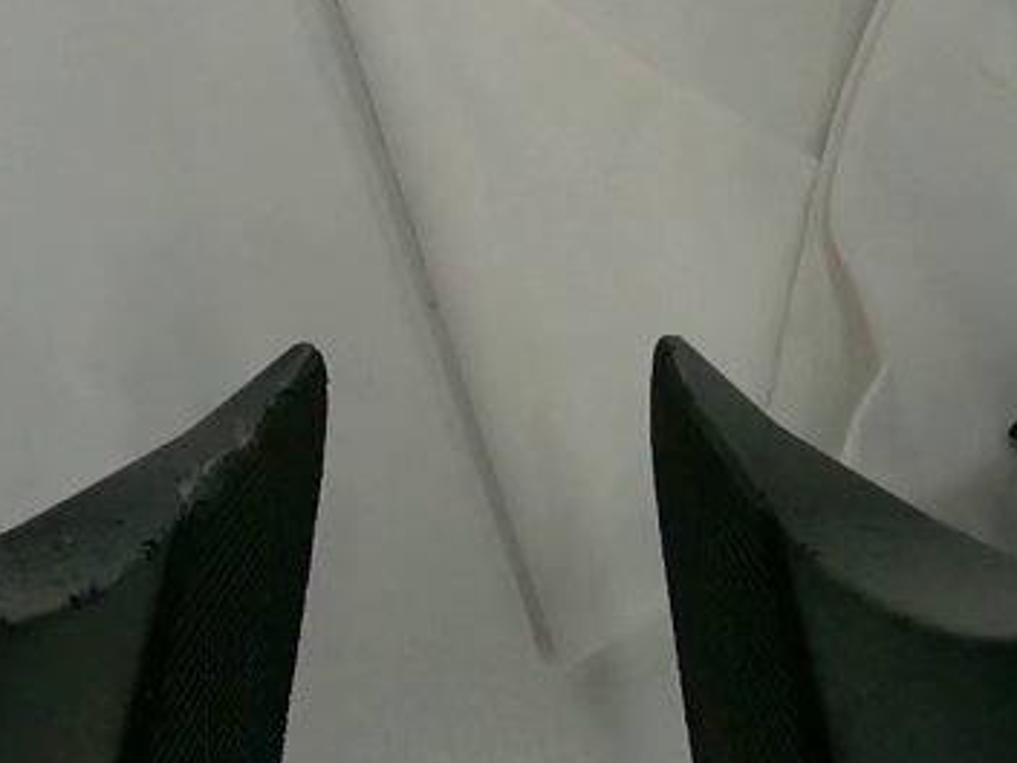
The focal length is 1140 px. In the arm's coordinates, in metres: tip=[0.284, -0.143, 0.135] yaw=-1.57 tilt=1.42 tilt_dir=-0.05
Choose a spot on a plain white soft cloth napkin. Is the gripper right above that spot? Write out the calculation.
Plain white soft cloth napkin: pixel (709, 82)
Where the gripper would land: (333, 577)
Offset right in the image ≈ 0.103 m
Offset up in the image ≈ 0.150 m
Image right, in the arm's axes = (cos(yaw), sin(yaw)) = (cos(-1.57), sin(-1.57)) = (0.001, -1.000)
Image up, in the arm's axes = (-sin(yaw), cos(yaw)) = (1.000, 0.001)
Move = offset right · image right + offset up · image up = 0.103 · (0.001, -1.000) + 0.150 · (1.000, 0.001) = (0.150, -0.103) m
New position = tip + move = (0.284, -0.143) + (0.150, -0.103) = (0.434, -0.246) m
Length of the move = √(0.150² + (-0.103)²) = 0.182 m
Lined up (within 0.02 m)? 0.182 ≥ 0.02, so no
